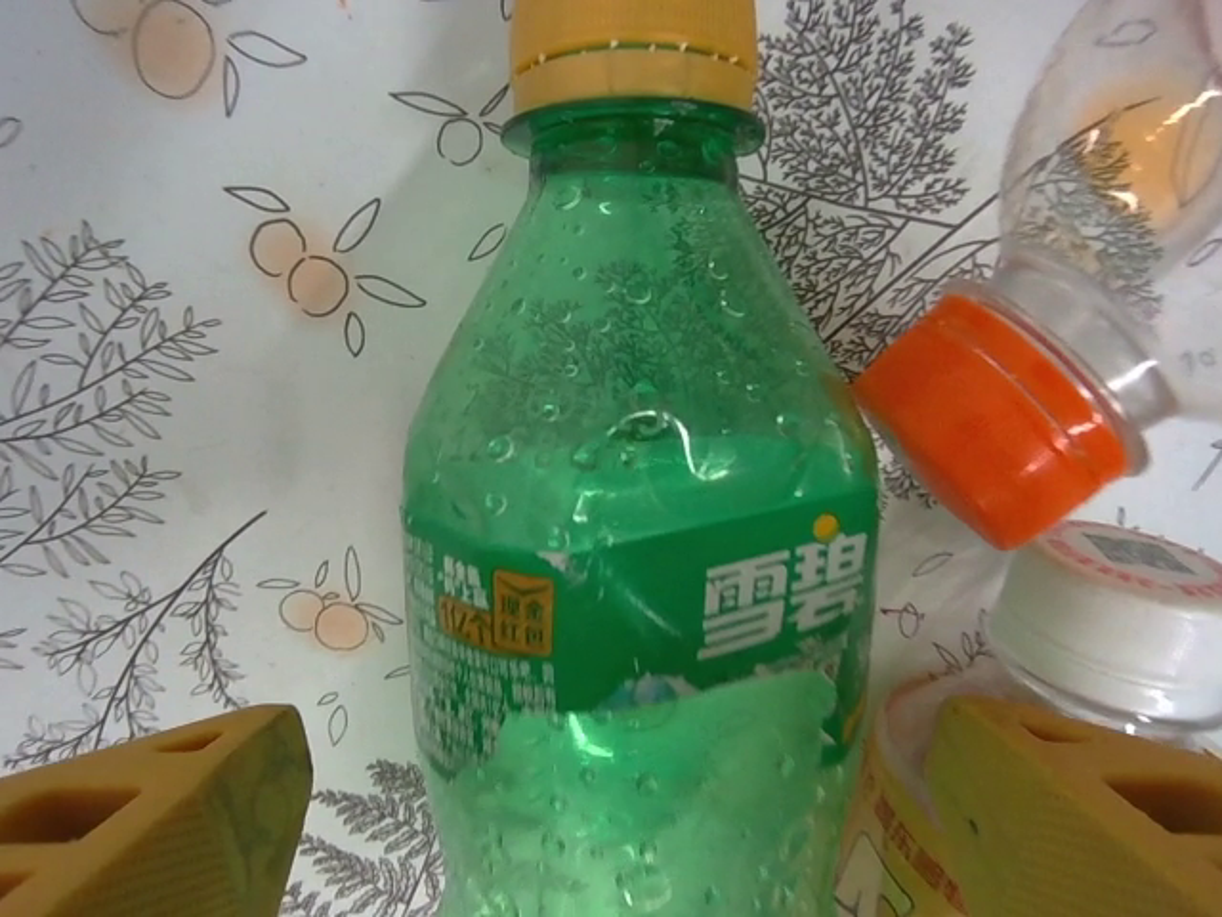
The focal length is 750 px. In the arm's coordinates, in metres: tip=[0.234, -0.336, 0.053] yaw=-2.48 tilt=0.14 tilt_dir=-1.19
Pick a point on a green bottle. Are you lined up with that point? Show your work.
Green bottle: at (640, 575)
Going straight down, the gripper lands at: (618, 739)
Offset right in the picture: about 0.002 m
Offset up in the picture: about 0.028 m
Picture right, in the arm's axes = (cos(yaw), sin(yaw)) = (cos(-2.48), sin(-2.48)) = (-0.789, -0.614)
Picture up, in the arm's axes = (-sin(yaw), cos(yaw)) = (0.614, -0.789)
Move = offset right * picture right + offset up * picture up = 0.002 * (-0.789, -0.614) + 0.028 * (0.614, -0.789) = (0.016, -0.023) m
Target = tip + move = (0.234, -0.336) + (0.016, -0.023) = (0.250, -0.359) m
Length of the move = sqrt(0.016^2 + (-0.023)^2) = 0.028 m
Lined up (within 0.02 m)? 0.028 >= 0.02, so no
